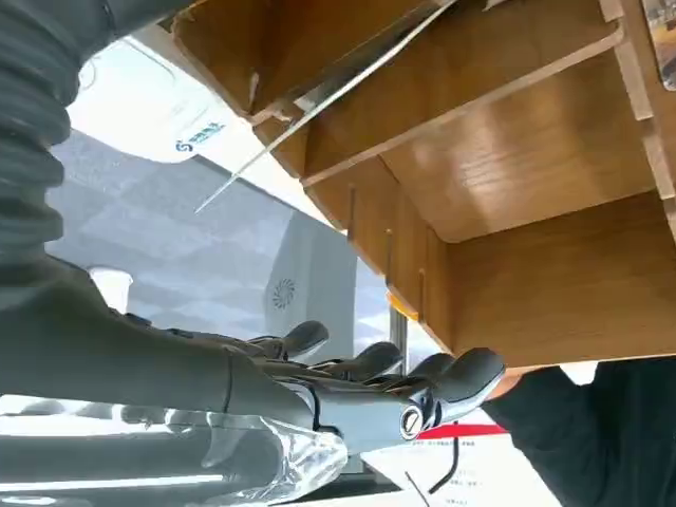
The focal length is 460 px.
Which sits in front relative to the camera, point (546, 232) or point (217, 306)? point (546, 232)
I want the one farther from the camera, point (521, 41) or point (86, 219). point (86, 219)
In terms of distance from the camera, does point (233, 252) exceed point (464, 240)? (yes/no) yes
